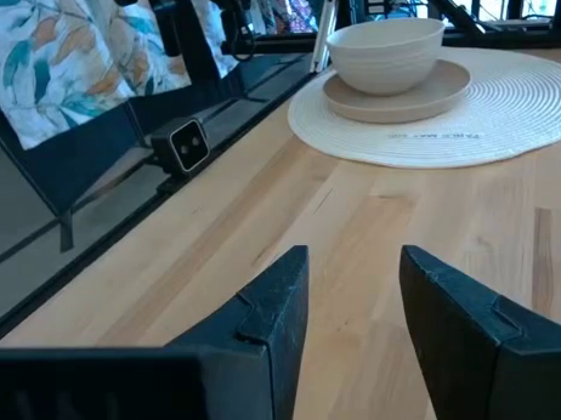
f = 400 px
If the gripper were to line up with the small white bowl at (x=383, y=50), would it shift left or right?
right

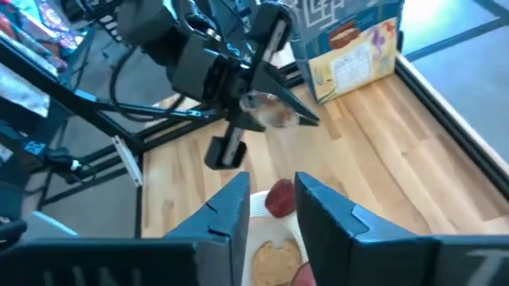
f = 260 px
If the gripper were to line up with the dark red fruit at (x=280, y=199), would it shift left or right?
right

